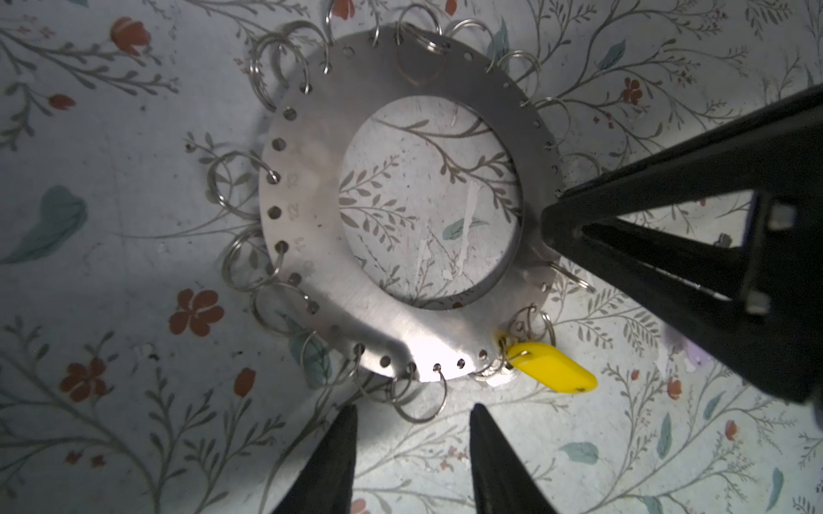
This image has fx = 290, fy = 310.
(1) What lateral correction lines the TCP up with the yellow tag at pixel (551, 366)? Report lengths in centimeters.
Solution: 6.2 to the right
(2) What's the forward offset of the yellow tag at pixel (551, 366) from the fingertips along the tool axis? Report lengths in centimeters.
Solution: 3.1
